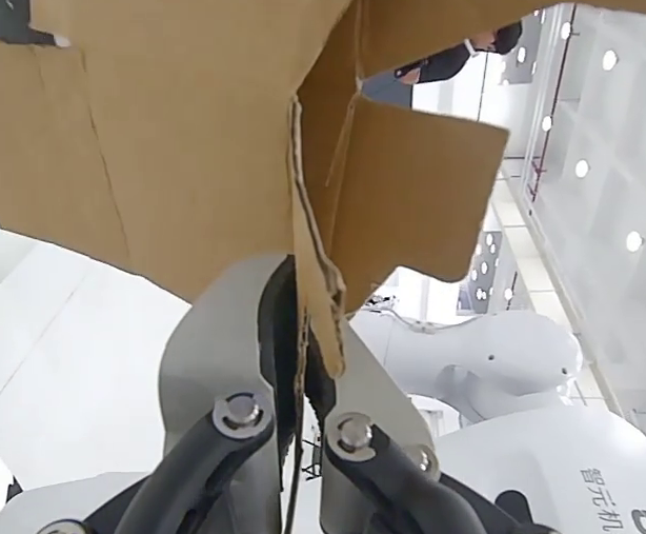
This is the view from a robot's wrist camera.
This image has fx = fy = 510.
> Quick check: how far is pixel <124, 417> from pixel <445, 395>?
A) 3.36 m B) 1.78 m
B
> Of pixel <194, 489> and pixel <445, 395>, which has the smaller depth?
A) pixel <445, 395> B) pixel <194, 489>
B
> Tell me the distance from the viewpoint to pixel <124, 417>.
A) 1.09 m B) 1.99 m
B
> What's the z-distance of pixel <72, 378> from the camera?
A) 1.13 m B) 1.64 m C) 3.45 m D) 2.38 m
B
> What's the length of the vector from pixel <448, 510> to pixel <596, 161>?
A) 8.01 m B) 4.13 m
A
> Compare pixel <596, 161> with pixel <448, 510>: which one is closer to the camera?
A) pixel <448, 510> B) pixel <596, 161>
A
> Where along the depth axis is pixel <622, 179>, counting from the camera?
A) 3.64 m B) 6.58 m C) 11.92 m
B
